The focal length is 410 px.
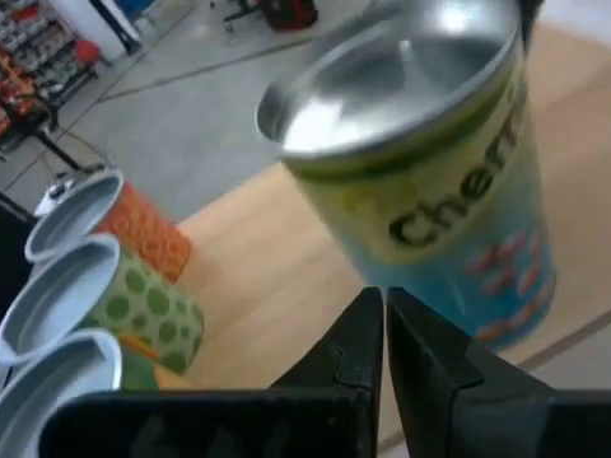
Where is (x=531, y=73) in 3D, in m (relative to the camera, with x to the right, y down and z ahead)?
(0.125, -0.086, 0.216)

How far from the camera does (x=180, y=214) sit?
2462 millimetres

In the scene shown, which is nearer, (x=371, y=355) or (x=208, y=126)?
(x=371, y=355)

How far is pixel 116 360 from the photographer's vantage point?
0.139m

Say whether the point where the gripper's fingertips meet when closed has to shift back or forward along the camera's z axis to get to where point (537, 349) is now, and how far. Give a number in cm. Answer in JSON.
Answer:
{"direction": "forward", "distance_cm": 2.1}

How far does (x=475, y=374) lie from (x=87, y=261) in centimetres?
19.8

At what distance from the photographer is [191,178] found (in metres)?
2.667

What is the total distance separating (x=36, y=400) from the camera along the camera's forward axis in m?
0.159

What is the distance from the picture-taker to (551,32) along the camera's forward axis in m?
0.230

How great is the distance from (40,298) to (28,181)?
4.243m

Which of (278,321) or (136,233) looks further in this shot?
(136,233)

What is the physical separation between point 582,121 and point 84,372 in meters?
0.232

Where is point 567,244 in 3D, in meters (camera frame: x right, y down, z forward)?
(0.098, 0.006, 0.145)

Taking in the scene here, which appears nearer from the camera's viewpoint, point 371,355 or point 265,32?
point 371,355

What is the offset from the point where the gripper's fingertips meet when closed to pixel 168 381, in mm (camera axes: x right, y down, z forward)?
(-71, 36, 50)

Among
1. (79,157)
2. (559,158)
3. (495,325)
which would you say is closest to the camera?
(495,325)

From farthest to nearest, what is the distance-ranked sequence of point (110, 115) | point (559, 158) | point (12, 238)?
point (110, 115), point (12, 238), point (559, 158)

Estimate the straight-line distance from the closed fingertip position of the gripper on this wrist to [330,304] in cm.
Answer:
7.8

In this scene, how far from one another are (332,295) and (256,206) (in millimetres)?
98

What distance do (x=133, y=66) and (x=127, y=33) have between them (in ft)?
1.978

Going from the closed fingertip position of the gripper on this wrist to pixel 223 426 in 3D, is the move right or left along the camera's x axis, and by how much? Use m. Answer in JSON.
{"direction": "left", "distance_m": 0.028}

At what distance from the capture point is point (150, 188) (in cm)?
284.9

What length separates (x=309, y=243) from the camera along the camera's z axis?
0.710 ft

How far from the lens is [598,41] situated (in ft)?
0.676

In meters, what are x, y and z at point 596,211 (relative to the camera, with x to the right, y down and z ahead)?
(0.112, -0.007, 0.147)

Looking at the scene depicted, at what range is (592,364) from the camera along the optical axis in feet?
0.788

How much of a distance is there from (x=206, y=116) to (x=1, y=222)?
4.983ft
